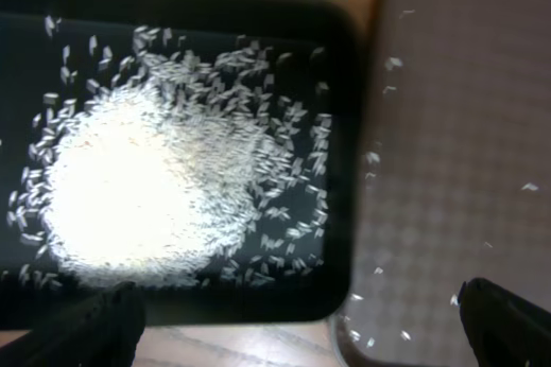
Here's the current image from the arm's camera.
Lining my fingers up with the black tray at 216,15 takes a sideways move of 51 millimetres to the left.
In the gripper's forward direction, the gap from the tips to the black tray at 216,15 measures 162 millimetres.
